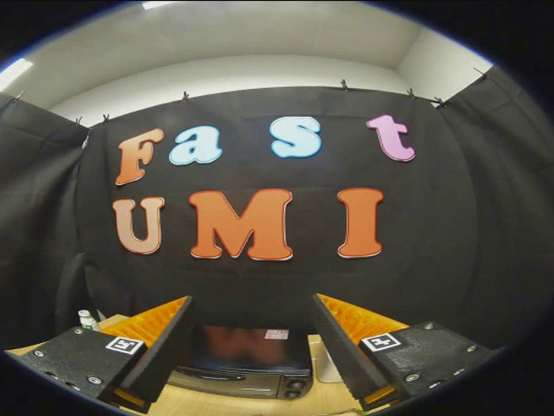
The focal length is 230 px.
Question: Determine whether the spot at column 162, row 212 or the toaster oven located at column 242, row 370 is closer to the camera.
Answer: The toaster oven located at column 242, row 370 is nearer.

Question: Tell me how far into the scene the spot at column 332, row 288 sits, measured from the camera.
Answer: Roughly 65.1 cm from the viewpoint.

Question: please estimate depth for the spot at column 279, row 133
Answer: It's 71.7 cm away.

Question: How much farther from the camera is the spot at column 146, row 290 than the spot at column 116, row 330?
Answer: Looks like 63.0 cm.

